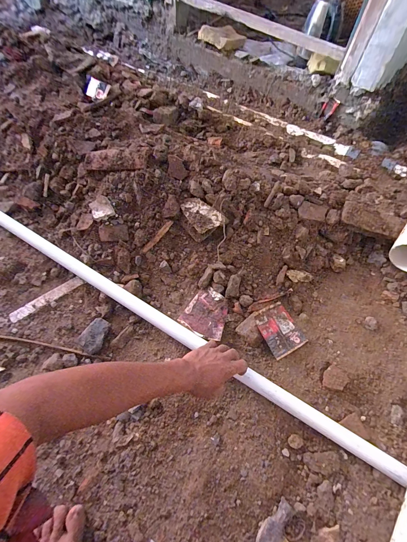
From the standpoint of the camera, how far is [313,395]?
0.57 metres

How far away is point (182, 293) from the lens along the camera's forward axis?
680 millimetres

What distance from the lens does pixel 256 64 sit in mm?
1151

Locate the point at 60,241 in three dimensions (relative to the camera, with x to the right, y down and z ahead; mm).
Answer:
(-376, -77, 741)

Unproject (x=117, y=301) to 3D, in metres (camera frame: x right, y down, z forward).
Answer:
(-0.206, 0.073, 0.674)

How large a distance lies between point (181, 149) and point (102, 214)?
263 mm

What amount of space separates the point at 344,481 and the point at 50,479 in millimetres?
525

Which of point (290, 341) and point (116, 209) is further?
point (116, 209)

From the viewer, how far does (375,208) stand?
2.555 feet

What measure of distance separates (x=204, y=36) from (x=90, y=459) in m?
1.55

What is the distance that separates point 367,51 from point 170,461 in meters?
1.26

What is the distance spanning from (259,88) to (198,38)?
378mm

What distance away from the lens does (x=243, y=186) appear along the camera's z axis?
687 mm

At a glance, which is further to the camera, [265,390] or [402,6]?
[402,6]

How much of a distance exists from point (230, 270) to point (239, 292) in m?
0.06

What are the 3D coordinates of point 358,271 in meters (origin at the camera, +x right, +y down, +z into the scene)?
(0.402, 0.002, 0.730)

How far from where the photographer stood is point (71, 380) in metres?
0.30

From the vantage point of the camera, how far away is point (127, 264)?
0.69m

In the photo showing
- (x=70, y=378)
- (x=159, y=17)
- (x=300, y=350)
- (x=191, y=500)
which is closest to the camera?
(x=70, y=378)

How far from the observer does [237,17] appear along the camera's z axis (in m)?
1.09

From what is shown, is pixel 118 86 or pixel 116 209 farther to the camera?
pixel 118 86

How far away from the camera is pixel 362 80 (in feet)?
3.13

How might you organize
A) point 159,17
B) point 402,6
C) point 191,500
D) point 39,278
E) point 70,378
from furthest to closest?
point 159,17, point 402,6, point 39,278, point 191,500, point 70,378
